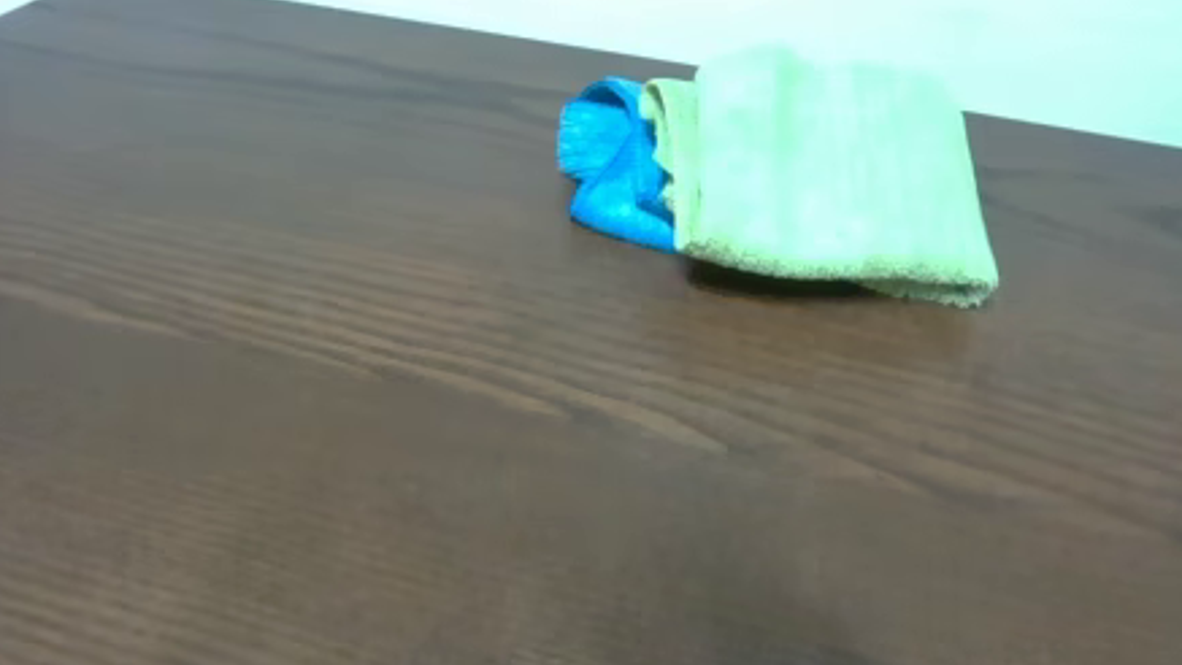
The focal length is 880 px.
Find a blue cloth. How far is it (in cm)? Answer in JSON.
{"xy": [607, 163], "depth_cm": 42.5}
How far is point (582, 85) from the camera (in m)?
0.551
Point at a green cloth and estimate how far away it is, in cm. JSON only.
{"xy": [812, 152], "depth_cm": 38.2}
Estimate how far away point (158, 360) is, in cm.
34.1
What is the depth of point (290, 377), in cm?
34.0
